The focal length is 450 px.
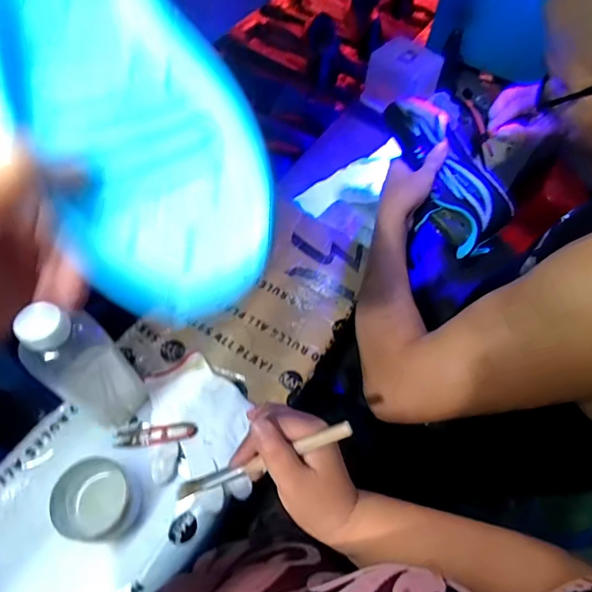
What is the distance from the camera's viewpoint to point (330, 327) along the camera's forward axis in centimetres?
65.9

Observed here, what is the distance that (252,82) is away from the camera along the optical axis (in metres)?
1.092

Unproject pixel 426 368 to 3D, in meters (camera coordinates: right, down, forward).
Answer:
(0.129, 0.072, 0.447)

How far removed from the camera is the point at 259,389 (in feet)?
1.987

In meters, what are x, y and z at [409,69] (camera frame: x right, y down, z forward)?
(0.210, -0.420, 0.835)

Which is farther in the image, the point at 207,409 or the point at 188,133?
the point at 207,409

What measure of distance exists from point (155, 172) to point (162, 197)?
0.036 feet

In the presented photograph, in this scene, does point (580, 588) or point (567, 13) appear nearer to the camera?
point (580, 588)

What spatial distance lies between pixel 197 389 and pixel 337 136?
60.8 centimetres

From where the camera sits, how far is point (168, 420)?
566 mm

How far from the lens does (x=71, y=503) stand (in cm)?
48.8

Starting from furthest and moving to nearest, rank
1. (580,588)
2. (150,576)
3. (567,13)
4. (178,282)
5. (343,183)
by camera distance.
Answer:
(343,183), (150,576), (567,13), (580,588), (178,282)

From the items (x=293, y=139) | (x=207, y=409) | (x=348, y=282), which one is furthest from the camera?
(x=293, y=139)

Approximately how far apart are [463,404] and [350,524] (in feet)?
0.527

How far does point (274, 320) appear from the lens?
657 mm

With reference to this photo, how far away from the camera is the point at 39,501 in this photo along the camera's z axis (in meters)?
0.519

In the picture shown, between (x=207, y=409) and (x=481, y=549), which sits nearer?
(x=481, y=549)

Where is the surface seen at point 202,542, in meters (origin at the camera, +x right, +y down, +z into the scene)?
(-0.105, 0.279, 0.511)

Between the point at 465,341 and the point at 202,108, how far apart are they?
12.61 inches

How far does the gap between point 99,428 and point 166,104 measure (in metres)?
0.486

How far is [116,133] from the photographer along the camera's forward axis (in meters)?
0.189

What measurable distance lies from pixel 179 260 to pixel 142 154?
5.1 cm

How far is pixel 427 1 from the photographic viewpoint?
1320mm
